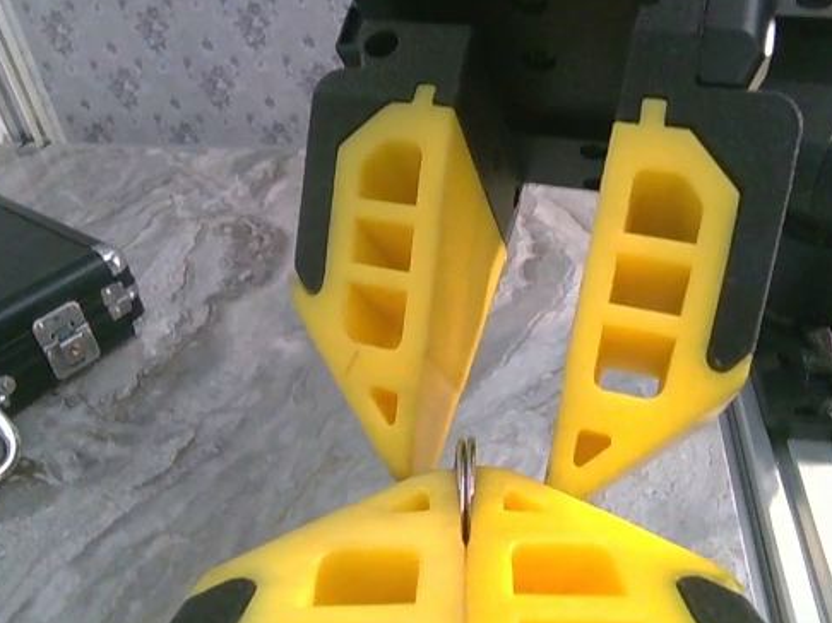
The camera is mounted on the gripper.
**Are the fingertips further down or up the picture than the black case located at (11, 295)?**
In the picture, the fingertips appear further down.

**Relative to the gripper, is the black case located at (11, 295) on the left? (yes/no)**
Yes.

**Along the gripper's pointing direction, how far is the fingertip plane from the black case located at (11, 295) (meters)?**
Around 0.244 meters forward.

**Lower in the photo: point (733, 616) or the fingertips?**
In the photo, point (733, 616) appears lower than the fingertips.

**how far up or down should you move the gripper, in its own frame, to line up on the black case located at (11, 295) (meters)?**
The gripper should go 0.101 meters down.

